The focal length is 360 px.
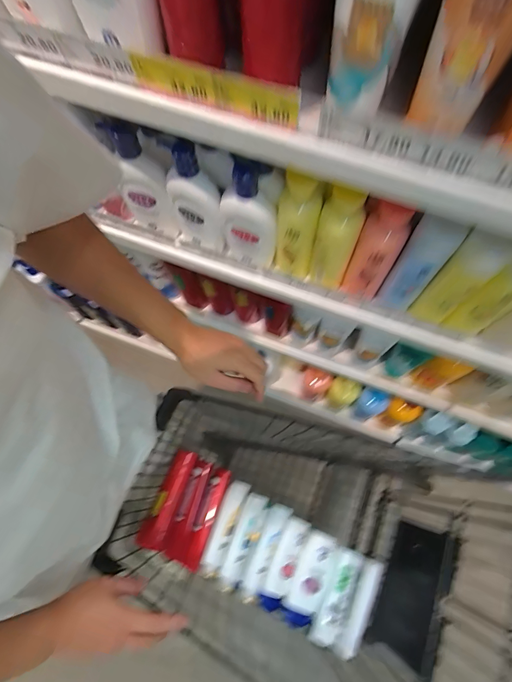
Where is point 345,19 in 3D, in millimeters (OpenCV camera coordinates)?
(72, -256, 297)

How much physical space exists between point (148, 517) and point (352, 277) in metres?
0.62

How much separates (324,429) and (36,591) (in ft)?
3.36

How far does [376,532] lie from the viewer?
2.690ft

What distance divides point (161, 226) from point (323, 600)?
0.79 m

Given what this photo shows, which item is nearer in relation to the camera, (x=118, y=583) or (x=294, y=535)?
(x=118, y=583)

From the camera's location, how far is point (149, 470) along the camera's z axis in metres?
0.67

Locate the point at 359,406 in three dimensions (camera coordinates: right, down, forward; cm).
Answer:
(31.6, 20.1, 105.9)

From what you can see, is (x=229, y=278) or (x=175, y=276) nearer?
(x=229, y=278)

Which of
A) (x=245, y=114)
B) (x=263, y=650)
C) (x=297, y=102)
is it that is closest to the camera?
(x=297, y=102)

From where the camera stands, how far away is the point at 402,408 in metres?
1.01

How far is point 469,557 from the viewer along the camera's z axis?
0.55 metres

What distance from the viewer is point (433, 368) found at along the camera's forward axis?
82.4 cm

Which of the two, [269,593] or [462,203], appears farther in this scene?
[269,593]

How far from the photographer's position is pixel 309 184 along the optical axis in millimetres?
491

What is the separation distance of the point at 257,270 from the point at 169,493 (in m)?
0.49

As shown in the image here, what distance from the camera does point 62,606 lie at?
40.3cm

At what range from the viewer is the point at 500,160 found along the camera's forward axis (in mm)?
326

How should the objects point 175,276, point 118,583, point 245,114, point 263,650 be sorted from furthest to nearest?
point 175,276 → point 263,650 → point 118,583 → point 245,114

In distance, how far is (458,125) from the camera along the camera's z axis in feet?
1.07

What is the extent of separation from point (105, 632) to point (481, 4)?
702mm

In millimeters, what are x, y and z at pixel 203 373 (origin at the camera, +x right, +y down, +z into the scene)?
(-73, 47, 494)

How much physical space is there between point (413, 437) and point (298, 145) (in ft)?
3.33
